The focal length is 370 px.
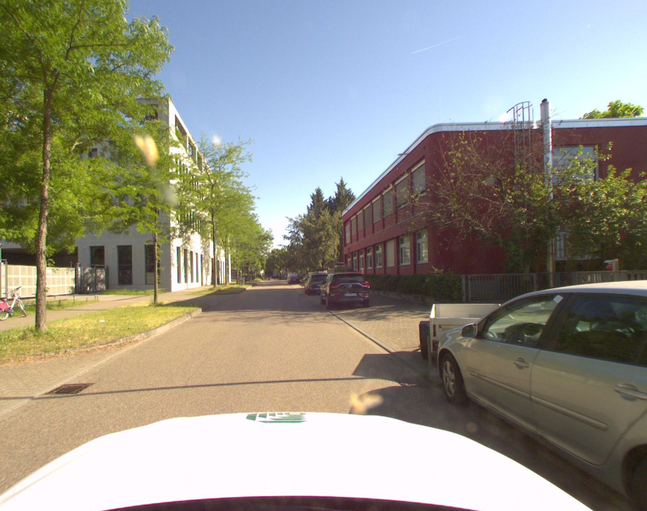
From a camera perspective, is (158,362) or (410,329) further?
(410,329)

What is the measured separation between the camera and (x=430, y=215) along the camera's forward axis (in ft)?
59.6

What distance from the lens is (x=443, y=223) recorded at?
16543mm

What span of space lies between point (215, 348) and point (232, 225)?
27.5 m

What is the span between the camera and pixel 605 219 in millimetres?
14865

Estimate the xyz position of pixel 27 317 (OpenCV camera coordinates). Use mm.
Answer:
(-11164, 2297, 12276)

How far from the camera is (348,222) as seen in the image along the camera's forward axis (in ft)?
141

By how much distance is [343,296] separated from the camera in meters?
15.8

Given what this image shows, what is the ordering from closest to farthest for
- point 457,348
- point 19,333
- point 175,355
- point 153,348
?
point 457,348 → point 175,355 → point 153,348 → point 19,333

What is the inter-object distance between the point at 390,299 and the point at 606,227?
355 inches

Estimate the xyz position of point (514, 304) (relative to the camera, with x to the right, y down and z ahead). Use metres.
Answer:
(1.68, 0.45, 3.56)

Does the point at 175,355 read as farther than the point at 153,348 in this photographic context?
No

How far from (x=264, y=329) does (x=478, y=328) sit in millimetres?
7032

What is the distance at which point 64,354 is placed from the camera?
6661 mm

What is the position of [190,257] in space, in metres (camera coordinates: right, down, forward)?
(-16.32, 0.28, 42.91)

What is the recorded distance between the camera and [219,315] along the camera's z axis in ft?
45.6

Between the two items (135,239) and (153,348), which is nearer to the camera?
(153,348)

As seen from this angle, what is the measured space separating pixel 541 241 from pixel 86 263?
116 feet

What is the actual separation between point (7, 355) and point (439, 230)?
1804 centimetres

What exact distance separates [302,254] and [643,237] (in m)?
42.3

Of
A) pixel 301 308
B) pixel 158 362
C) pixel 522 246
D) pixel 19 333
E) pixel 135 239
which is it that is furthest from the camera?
pixel 135 239

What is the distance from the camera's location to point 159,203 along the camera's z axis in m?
17.5

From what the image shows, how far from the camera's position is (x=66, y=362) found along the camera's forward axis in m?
6.13
